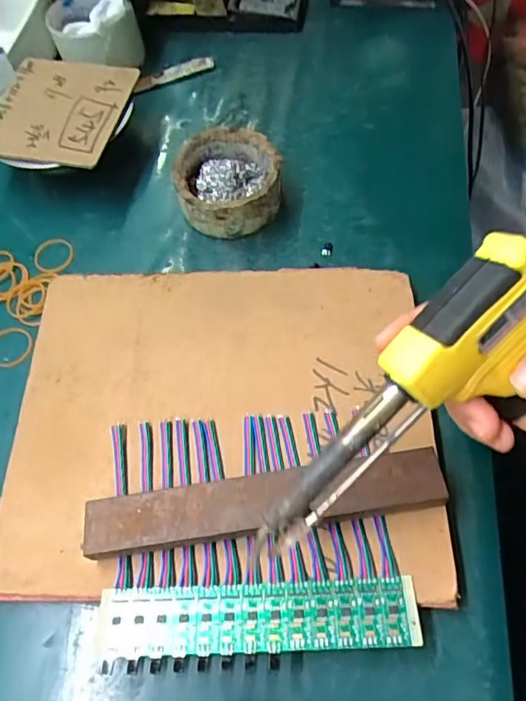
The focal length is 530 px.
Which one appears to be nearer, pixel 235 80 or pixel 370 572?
pixel 370 572

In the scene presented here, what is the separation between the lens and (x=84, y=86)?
47.3 cm

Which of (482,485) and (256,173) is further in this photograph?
(256,173)

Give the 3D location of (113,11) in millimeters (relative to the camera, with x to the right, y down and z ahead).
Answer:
(-146, -330, 520)

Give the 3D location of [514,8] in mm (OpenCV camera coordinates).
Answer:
(765, -1041, 1629)

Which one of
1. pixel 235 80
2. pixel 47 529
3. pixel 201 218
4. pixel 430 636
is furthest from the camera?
pixel 235 80

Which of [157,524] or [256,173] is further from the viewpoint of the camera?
[256,173]

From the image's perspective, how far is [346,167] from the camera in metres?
0.456

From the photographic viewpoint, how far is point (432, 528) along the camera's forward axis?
0.292 meters

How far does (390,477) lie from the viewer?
0.291 meters

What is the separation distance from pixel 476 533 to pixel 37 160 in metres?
0.420

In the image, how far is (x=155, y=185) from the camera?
0.477 meters

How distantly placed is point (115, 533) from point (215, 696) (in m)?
0.099

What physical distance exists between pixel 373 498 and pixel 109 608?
0.153 m

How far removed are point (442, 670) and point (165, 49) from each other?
2.169ft

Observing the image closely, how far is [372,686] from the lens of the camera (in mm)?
276

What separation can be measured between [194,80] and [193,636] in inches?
19.76

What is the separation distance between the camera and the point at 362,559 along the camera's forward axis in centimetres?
28.7

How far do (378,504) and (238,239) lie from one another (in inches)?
9.12

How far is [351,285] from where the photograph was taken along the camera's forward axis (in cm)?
36.9

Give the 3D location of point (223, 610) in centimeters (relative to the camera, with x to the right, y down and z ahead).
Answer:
(-2.1, 13.6, 28.0)

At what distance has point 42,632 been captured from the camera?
0.988 feet

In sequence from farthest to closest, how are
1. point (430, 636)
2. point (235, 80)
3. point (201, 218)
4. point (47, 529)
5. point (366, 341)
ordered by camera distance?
point (235, 80) > point (201, 218) > point (366, 341) > point (47, 529) > point (430, 636)
